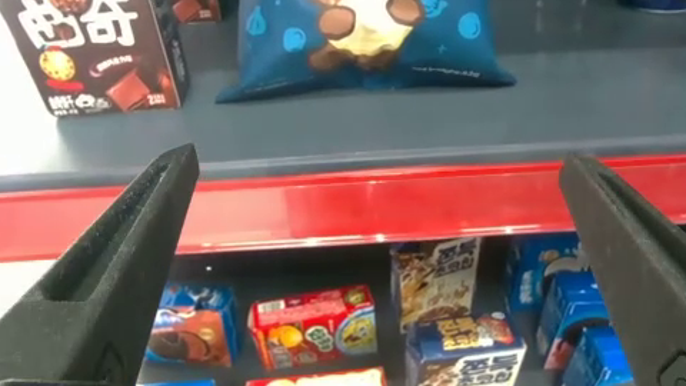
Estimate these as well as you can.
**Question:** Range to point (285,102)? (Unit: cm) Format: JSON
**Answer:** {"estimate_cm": 32.5}

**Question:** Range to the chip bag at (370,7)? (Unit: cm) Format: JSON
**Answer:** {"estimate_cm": 27.9}

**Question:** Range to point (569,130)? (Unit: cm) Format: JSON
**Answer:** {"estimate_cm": 28.3}

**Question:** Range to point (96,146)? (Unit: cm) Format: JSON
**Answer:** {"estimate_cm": 29.3}

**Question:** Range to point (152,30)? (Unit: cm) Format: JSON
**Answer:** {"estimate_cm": 28.7}

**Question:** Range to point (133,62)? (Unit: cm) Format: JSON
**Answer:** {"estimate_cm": 29.9}

